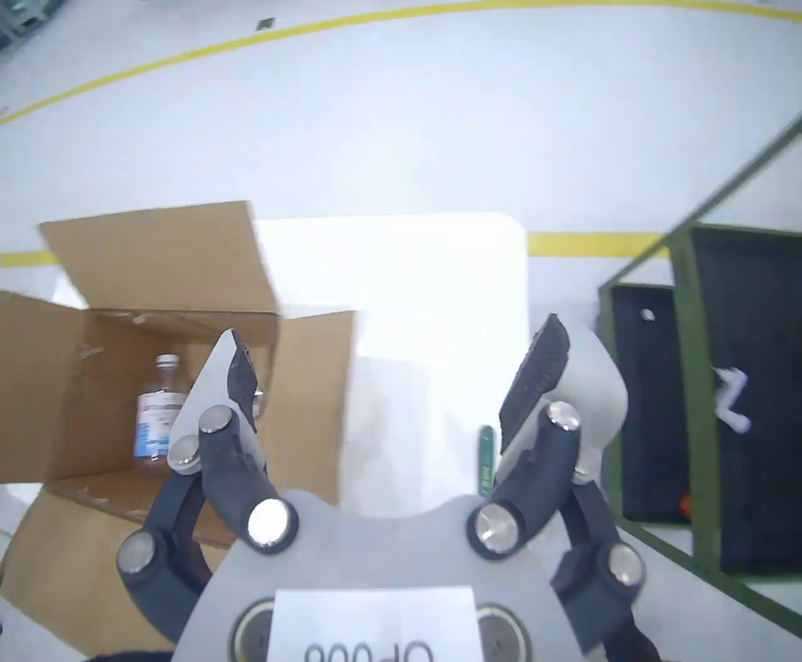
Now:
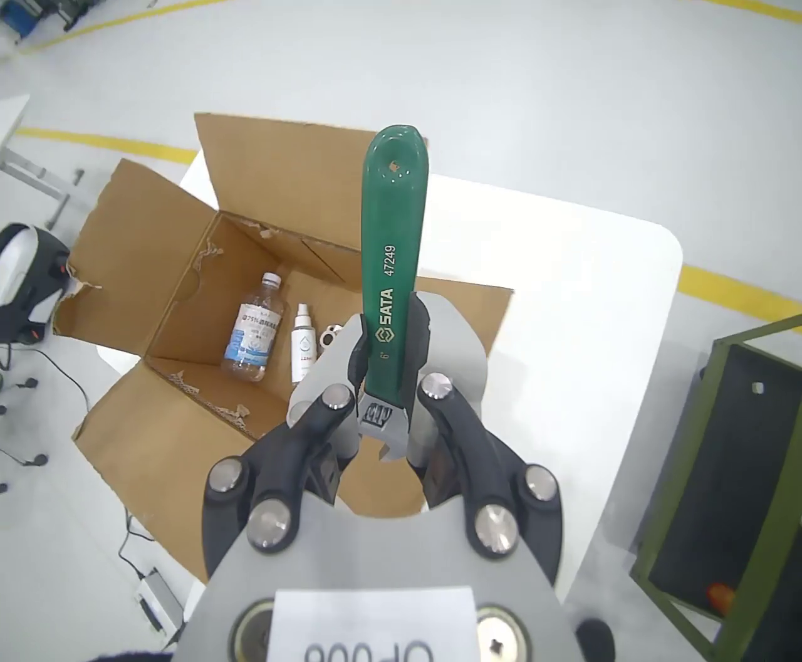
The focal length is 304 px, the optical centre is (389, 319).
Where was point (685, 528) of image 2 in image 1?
[635, 456]
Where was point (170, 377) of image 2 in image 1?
[75, 496]
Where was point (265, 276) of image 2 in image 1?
[159, 359]
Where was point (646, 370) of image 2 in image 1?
[527, 336]
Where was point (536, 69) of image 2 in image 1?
[389, 100]
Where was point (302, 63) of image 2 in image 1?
[168, 136]
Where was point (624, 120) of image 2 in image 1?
[474, 127]
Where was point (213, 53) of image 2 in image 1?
[72, 145]
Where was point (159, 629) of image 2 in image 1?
out of view
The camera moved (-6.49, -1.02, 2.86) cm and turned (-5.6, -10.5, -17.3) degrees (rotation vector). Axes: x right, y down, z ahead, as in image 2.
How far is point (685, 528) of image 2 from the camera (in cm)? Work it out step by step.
In image 1: (635, 456)
Lens distortion: too large to triangulate
Depth ≈ 65.7 cm
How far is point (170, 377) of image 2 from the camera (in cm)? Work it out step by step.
In image 1: (75, 496)
Lens distortion: too large to triangulate
Depth ≈ 38.1 cm
